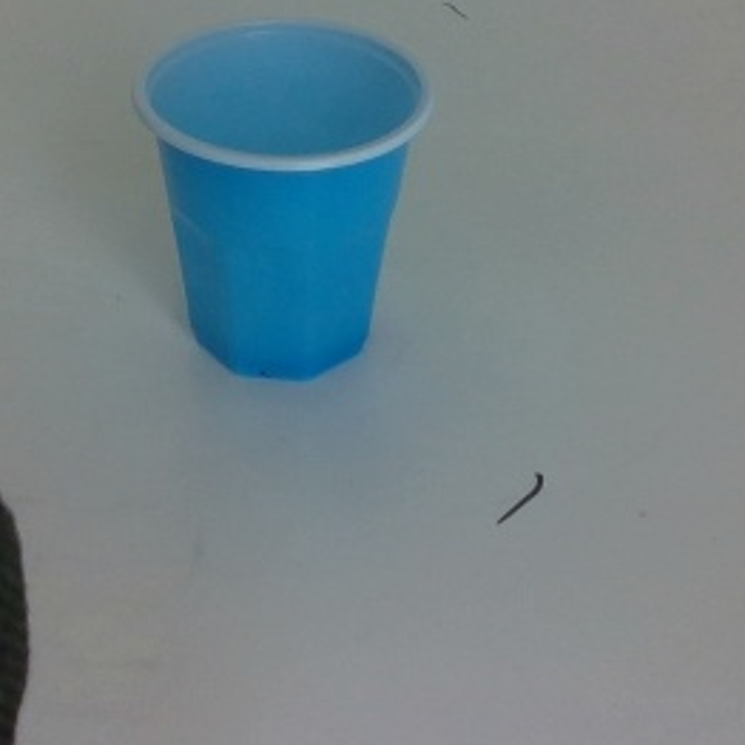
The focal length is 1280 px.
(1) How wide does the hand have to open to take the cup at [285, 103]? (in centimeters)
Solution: Maybe 5.8 centimeters.
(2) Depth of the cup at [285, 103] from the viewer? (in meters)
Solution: The camera is 0.346 meters from the cup at [285, 103].
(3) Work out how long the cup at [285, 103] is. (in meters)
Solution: It's about 0.091 meters long.
